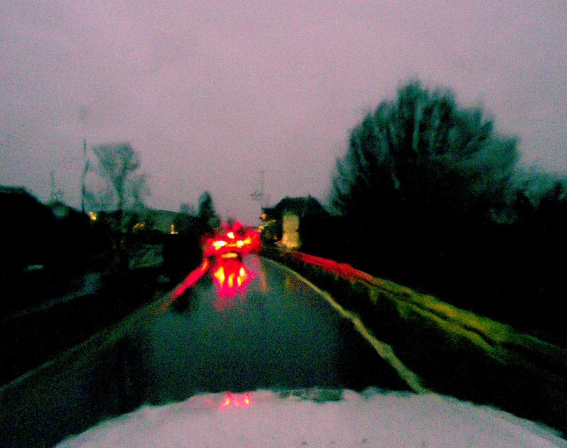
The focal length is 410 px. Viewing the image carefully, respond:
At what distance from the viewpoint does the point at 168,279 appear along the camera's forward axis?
43.2 feet

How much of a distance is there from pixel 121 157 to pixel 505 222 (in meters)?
17.5

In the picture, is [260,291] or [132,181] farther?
[260,291]

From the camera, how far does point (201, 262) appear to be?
22000mm

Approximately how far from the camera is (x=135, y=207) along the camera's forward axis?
10.4 metres

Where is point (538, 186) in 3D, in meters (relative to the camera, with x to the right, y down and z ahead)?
(13.90, -2.01, 21.66)

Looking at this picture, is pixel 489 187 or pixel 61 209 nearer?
pixel 489 187

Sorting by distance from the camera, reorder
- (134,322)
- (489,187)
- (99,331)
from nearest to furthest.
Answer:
(99,331), (134,322), (489,187)

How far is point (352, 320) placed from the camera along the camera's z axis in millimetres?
7238

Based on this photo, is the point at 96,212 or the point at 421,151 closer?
the point at 96,212

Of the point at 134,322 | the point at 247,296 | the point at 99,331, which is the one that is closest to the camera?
the point at 99,331

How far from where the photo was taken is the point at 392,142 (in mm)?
15760

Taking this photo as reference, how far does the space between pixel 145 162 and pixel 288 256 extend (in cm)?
1404

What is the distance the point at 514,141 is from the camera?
501 inches

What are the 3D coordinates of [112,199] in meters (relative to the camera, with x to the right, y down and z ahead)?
(-4.19, -0.58, 10.30)

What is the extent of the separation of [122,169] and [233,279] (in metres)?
19.3

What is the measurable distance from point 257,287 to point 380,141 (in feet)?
100

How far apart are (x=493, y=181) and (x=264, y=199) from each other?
100 feet

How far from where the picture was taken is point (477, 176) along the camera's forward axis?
1251cm

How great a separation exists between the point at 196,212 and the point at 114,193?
54.2 feet

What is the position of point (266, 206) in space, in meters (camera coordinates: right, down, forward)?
(-1.78, -1.79, 42.78)

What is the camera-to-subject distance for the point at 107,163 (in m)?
10.0

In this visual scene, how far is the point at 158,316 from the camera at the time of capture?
804cm
